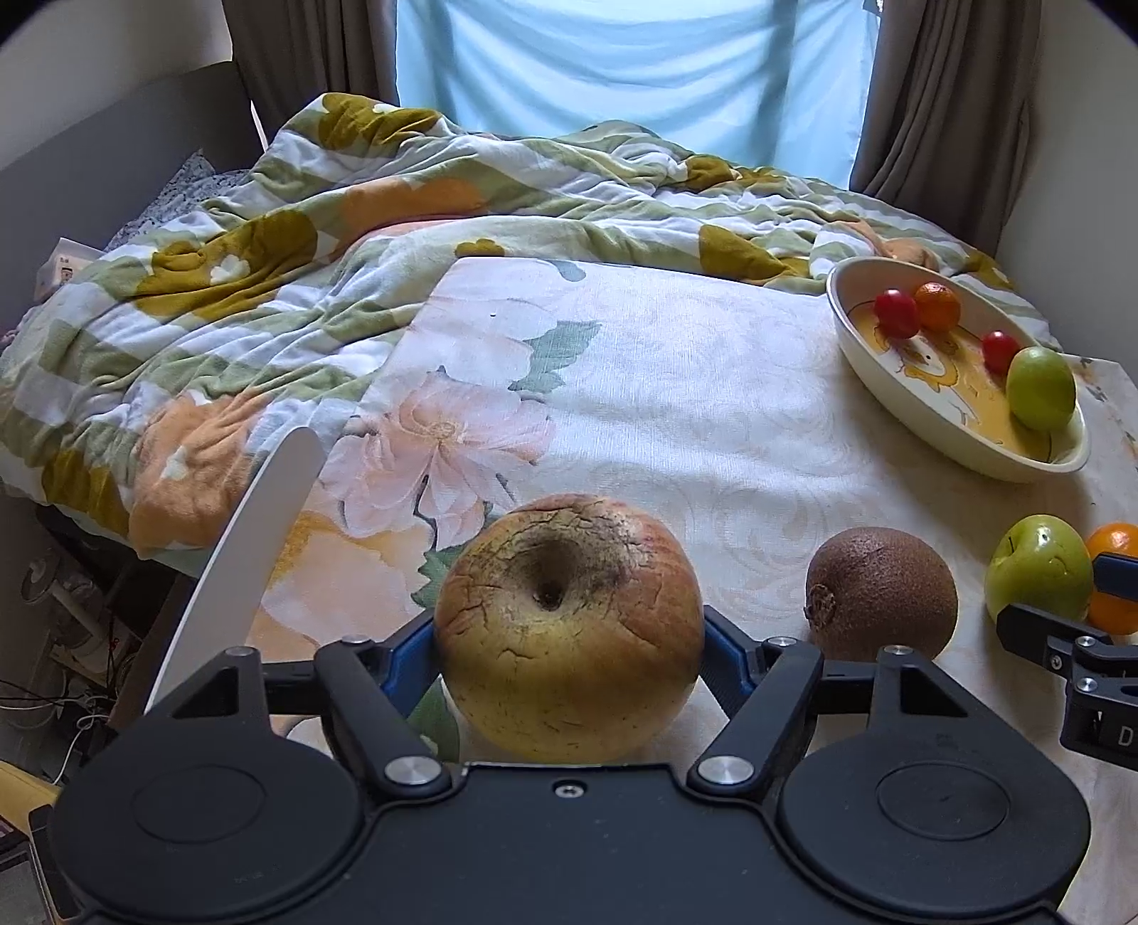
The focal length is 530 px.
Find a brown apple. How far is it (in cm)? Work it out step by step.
Pixel: (570, 611)
Opposite edges: (435, 629), (703, 629)
Span in the image = 703 − 435 = 268 px
Physical span ≈ 6.0 cm
Depth = focal length × physical span ÷ span in the image = 530 × 6.0 ÷ 268 = 11.9 cm
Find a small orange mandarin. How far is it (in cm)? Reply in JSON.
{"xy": [938, 307], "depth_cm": 27.2}
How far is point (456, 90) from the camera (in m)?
1.124
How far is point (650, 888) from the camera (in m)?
0.043
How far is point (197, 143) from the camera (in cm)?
82.8
